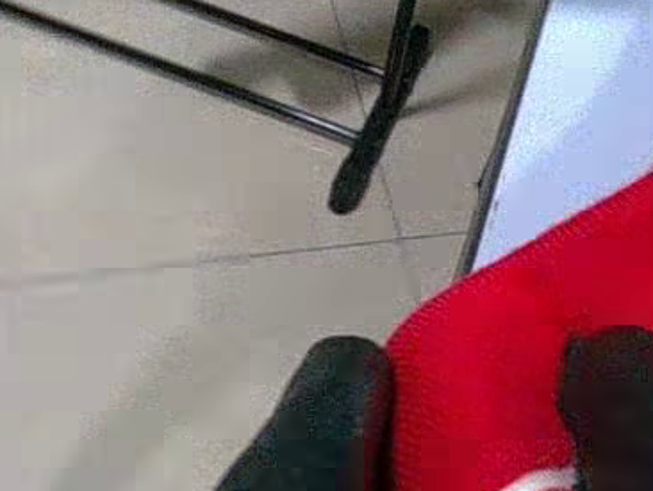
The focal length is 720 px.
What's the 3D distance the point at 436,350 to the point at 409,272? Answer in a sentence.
The 3D distance between the point at 436,350 and the point at 409,272 comes to 32.3 in.
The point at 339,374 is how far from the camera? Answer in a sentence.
As far as I can tell, the point at 339,374 is 3.3 in from the camera.
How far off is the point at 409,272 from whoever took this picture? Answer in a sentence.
The point at 409,272 lies at roughly 35.9 in from the camera.
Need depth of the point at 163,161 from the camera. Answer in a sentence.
Along the camera's viewing axis, the point at 163,161 is 38.0 in out.
